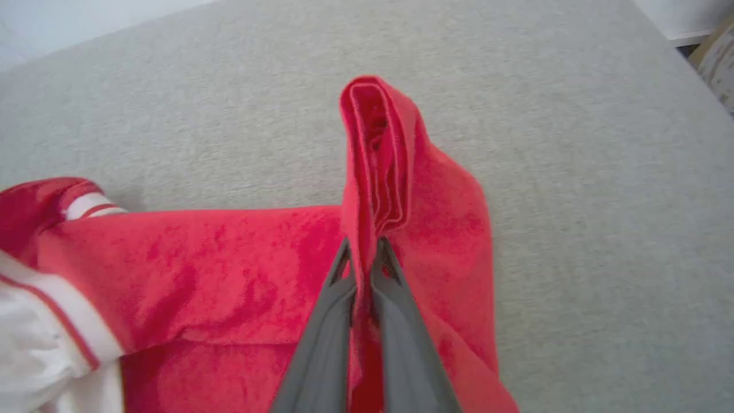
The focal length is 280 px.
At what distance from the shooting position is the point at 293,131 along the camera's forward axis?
199mm

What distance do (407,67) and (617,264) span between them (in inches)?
7.32

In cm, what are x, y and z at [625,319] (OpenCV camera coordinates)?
(13.6, 5.9, 14.1)

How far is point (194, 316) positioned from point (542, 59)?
0.287m

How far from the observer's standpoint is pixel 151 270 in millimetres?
144

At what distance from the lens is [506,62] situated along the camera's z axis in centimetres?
21.2

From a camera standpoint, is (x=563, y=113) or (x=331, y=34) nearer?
(x=563, y=113)

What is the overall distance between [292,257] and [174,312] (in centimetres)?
6.5

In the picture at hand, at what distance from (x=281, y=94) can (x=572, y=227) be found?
0.215 m

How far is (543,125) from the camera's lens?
186 mm

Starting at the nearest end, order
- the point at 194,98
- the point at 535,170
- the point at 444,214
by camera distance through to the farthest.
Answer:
the point at 444,214, the point at 535,170, the point at 194,98

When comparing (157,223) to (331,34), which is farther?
(331,34)

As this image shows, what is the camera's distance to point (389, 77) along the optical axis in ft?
0.696

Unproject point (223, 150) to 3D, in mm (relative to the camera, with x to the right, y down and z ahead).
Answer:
(-100, -39, 199)

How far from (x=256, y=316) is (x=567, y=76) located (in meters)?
0.262

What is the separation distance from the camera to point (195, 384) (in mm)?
142

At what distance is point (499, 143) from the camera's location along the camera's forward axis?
0.182 metres

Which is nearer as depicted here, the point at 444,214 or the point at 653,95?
the point at 444,214

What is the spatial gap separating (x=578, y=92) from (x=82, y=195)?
0.335 meters

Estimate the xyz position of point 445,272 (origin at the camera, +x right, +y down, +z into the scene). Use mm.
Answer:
(40, 33, 139)

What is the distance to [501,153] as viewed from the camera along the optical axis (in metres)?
0.179

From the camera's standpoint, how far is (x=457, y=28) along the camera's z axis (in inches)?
9.12

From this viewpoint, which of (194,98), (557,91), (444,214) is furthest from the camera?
(194,98)
